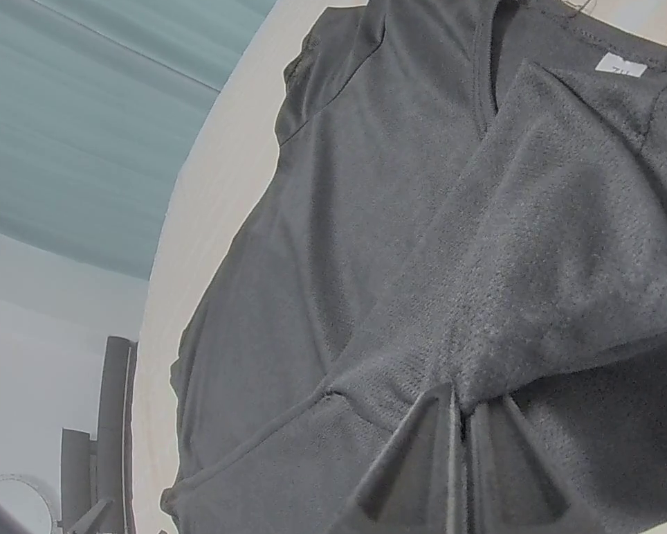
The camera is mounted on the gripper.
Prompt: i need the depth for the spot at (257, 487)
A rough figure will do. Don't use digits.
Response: two hundred forty-nine millimetres

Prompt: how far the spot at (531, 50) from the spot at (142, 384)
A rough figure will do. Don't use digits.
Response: one thousand eighty-nine millimetres

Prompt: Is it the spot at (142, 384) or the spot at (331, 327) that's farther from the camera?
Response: the spot at (142, 384)

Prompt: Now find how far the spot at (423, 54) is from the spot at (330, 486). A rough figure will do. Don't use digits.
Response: two hundred fifty millimetres

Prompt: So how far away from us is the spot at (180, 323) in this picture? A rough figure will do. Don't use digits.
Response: six hundred forty-one millimetres

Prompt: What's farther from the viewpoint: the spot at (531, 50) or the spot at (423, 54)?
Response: the spot at (423, 54)

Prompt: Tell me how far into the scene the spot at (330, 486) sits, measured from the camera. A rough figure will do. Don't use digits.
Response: one hundred eighty-two millimetres

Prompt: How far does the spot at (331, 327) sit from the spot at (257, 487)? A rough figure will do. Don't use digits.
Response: one hundred forty-two millimetres

